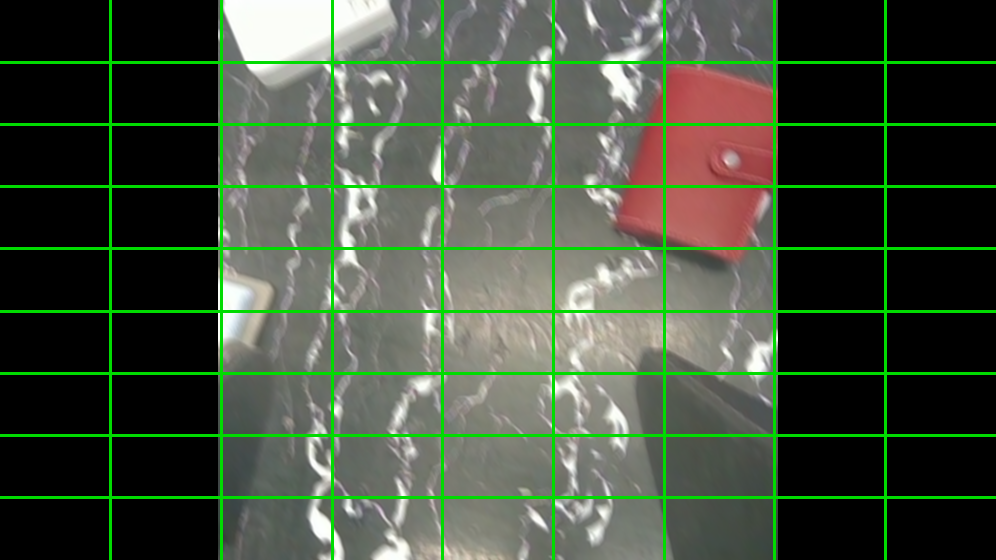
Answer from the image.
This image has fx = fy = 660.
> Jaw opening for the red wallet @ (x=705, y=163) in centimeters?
Roughly 7.8 centimeters
